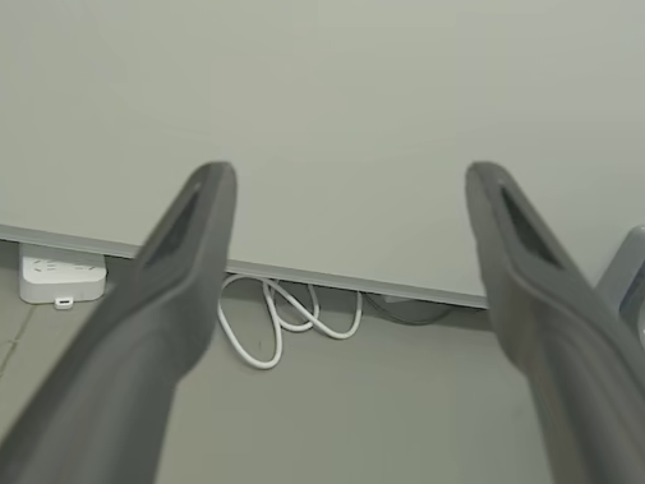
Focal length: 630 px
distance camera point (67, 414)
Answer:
6.9 centimeters
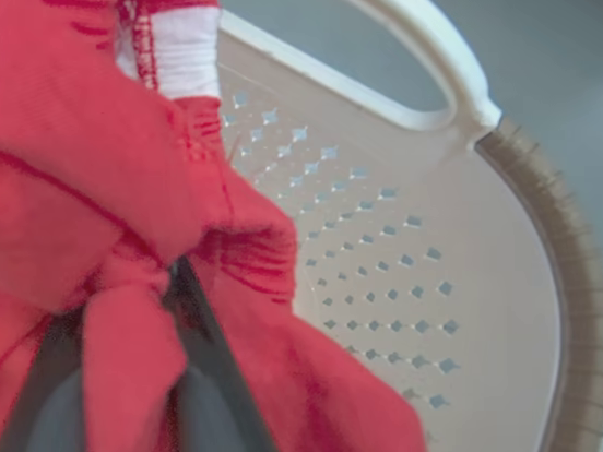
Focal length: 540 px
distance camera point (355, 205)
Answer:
20.9 centimeters
